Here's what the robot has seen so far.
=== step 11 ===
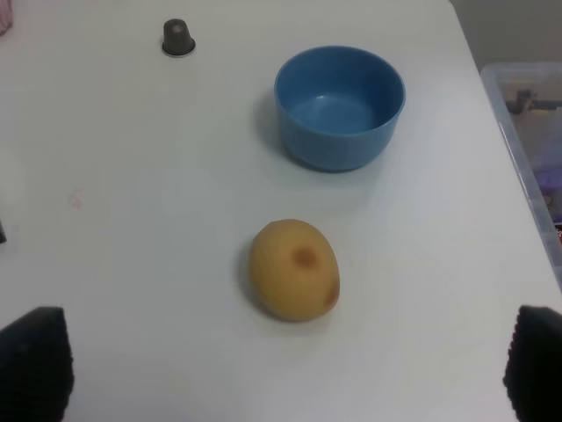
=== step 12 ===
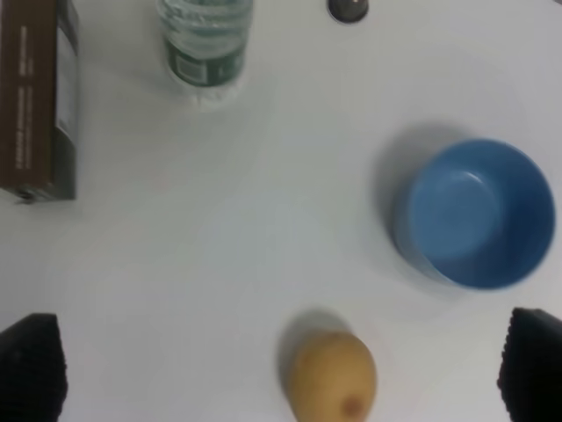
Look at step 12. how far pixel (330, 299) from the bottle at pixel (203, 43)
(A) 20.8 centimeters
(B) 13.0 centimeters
(A)
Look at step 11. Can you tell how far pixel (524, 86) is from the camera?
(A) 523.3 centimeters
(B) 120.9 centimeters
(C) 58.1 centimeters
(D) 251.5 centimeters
(C)
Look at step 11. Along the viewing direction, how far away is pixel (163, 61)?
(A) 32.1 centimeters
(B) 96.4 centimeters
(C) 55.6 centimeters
(C)
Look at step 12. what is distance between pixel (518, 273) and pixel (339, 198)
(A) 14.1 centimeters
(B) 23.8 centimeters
(A)
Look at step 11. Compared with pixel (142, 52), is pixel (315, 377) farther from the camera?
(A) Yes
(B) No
(B)
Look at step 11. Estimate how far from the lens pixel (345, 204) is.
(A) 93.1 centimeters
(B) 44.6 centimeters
(B)
